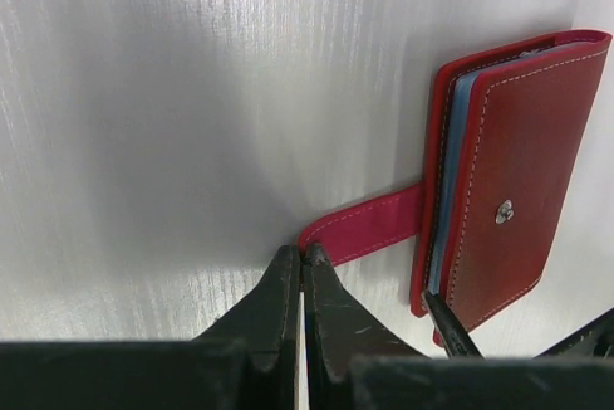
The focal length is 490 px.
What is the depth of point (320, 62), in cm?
12.7
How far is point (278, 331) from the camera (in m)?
0.08
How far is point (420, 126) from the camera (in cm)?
15.7
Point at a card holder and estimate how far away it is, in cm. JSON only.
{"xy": [510, 107], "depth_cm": 14.6}
